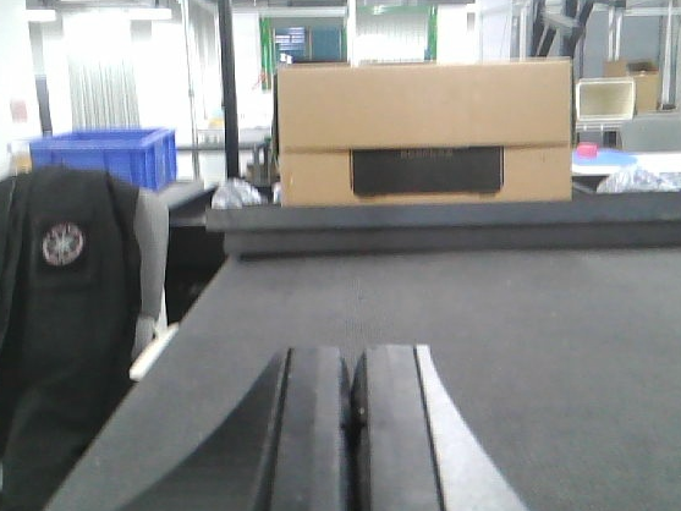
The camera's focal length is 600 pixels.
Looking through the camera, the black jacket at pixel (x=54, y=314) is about one hundred centimetres away.
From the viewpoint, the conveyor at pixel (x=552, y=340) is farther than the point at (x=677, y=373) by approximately eight centimetres.
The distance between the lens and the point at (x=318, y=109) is ninety centimetres.
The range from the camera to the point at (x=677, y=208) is ninety-two centimetres.
